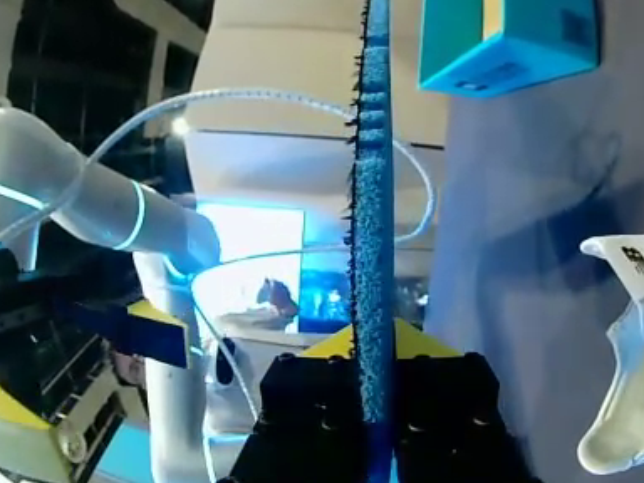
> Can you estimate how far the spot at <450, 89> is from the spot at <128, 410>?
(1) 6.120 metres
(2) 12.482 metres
1
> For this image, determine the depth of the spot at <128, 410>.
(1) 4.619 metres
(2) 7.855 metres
1
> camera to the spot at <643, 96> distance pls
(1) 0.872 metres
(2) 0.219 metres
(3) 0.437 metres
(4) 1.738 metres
2
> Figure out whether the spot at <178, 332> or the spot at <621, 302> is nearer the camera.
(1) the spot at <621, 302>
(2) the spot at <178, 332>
2
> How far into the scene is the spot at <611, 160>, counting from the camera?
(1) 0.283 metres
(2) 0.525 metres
1
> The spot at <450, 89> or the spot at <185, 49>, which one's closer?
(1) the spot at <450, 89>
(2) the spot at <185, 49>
1
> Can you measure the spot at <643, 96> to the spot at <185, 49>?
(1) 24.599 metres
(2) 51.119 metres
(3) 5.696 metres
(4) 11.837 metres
3
